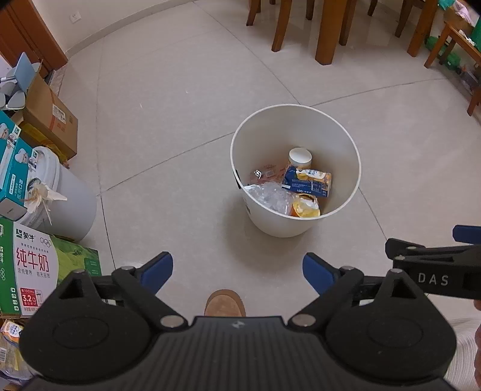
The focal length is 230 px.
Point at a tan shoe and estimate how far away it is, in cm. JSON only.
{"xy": [224, 302], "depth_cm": 47.0}
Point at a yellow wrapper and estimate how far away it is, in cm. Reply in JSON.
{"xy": [307, 206], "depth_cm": 47.0}
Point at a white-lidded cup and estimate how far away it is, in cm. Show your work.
Position in the image: (300, 157)
Edge pixels: (288, 158), (312, 158)
Apparent size = 312 - 288 = 24 px
Physical size ≈ 5.2 cm
Depth = focal length × physical size / apparent size = 230 × 5.2 / 24 = 49.8 cm
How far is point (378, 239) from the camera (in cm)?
53.2
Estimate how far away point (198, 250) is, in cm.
56.5
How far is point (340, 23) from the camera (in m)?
0.608
